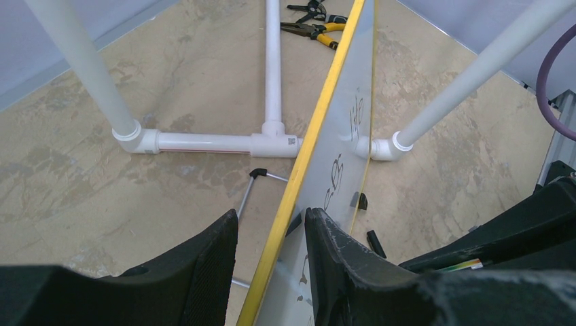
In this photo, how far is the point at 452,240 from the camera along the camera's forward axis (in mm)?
438

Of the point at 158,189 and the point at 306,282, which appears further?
the point at 158,189

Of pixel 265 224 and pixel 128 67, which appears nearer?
pixel 265 224

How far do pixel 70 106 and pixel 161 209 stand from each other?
204mm

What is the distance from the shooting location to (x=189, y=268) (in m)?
0.076

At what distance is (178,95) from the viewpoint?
1.471 ft

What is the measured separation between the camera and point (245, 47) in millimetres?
508

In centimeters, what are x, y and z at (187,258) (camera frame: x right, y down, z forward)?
(-3.0, 2.7, 8.3)

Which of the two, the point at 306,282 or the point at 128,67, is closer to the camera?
the point at 306,282

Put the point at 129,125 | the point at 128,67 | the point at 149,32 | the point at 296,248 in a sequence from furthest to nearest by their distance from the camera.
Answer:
the point at 149,32 > the point at 128,67 > the point at 129,125 > the point at 296,248

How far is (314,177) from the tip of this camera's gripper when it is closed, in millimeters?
27

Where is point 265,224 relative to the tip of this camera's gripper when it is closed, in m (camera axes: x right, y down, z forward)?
(-0.028, 0.056, 0.250)

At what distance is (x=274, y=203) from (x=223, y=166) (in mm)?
90

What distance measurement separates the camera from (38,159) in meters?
0.375

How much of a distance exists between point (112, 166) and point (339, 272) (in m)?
0.403

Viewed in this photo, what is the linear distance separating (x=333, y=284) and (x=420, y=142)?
18.85 inches

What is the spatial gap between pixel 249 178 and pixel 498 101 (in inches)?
20.25

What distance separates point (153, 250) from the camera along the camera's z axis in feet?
1.179

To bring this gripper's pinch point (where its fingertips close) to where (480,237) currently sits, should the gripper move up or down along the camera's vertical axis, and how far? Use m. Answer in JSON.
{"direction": "down", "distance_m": 0.026}

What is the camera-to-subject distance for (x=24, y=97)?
0.404 metres

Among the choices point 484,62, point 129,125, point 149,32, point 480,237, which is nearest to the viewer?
point 480,237

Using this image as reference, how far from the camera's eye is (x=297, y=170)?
0.439 feet

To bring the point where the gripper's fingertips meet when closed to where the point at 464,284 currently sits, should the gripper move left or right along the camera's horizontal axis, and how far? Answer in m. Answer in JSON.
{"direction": "right", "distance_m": 0.028}

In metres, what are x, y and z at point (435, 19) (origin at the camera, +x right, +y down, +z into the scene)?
(0.329, -0.336, 0.665)

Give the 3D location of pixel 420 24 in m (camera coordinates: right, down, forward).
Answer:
(0.275, -0.303, 0.620)

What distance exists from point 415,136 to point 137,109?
40.1cm

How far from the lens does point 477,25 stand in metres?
0.626
